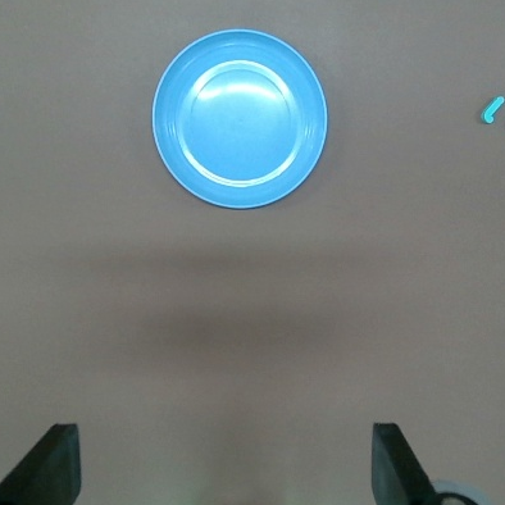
I'm about to grab the blue plate. How wide is it (centimetres)? Use a full sentence.
Answer:
The blue plate has a width of 19.6 centimetres.
